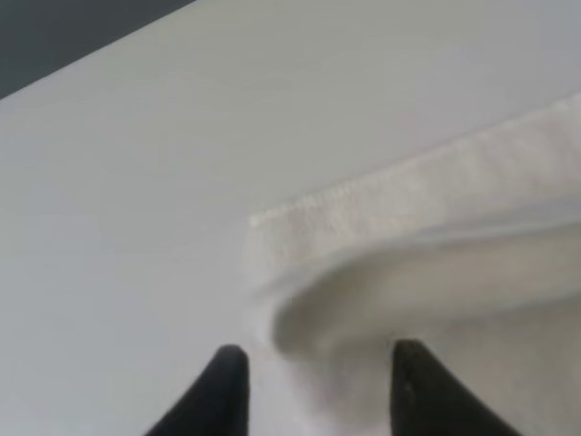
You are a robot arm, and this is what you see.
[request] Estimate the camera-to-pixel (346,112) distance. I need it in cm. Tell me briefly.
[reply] Approximately 28.5 centimeters.
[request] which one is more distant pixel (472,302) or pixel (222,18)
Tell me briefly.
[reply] The farther one is pixel (222,18).
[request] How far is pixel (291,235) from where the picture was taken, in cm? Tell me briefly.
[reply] It's about 25.5 centimeters away.
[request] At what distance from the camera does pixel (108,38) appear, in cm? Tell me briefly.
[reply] It's 33.2 centimeters away.
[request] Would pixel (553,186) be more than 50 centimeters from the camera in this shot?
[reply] No.
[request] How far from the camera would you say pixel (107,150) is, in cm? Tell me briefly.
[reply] 29.5 centimeters, roughly.
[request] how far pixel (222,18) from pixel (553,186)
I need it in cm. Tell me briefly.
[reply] They're about 19.2 centimeters apart.
